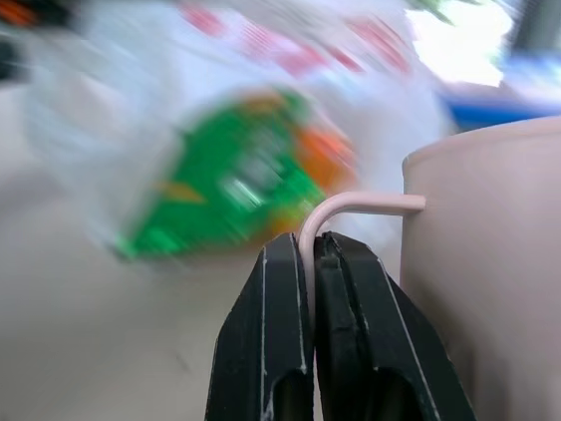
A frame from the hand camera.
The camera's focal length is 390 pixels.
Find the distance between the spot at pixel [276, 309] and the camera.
about 0.063 meters
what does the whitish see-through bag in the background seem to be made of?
thin plastic
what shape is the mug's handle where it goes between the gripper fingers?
it's a curved loop that bends downward.
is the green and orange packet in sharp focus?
no, it's blurry
